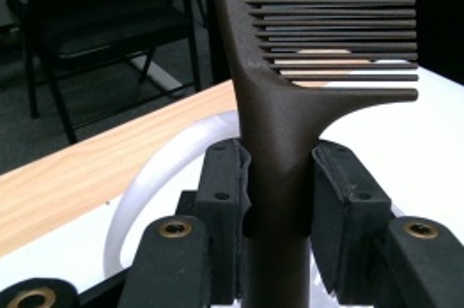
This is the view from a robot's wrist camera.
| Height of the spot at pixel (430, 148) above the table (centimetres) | 0.0 |
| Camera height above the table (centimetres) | 21.7 |
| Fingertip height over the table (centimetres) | 14.0 |
